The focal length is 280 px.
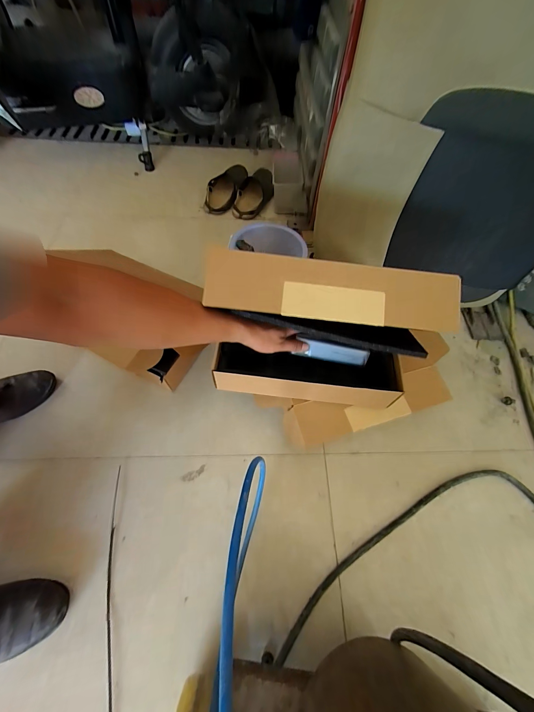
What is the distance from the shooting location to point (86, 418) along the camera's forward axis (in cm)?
64.8

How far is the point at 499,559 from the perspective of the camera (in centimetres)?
54.9

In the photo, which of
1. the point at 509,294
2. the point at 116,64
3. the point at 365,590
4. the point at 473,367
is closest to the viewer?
the point at 365,590

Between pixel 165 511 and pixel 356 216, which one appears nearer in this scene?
pixel 165 511

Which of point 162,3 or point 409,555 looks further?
point 162,3

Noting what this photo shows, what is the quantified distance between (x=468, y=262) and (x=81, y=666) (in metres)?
1.095

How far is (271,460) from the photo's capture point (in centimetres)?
61.4

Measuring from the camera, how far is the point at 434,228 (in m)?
0.646

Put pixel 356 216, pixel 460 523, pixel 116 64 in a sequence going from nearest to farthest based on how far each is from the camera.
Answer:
pixel 460 523, pixel 356 216, pixel 116 64

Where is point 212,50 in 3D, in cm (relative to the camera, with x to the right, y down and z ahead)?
(-19.2, -106.3, 96.6)

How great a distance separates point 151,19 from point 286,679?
195.5 cm

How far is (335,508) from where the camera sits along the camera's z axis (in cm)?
57.2

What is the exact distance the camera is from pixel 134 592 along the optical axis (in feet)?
1.622

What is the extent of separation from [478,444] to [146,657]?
0.773 m

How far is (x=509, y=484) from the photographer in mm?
612

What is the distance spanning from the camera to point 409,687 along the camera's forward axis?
27.1 cm

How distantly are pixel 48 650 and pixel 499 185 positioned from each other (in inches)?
45.42

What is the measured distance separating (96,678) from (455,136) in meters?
1.115

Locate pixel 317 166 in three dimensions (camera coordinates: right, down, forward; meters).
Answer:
(0.150, -0.564, 0.826)

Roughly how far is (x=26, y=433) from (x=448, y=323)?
2.778 ft

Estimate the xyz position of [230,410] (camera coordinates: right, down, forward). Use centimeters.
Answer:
(-8.6, 13.0, 65.6)

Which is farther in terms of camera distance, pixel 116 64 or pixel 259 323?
pixel 116 64

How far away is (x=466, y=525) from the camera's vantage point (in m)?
0.570
